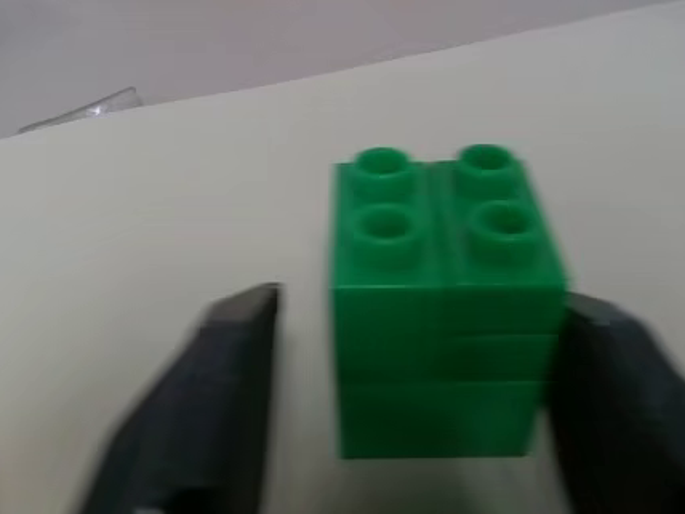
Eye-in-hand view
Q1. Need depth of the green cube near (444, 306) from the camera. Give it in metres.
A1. ~0.079 m

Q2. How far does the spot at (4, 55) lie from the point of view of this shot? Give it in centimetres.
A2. ~25.0 cm

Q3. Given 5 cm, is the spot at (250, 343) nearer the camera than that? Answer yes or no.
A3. no

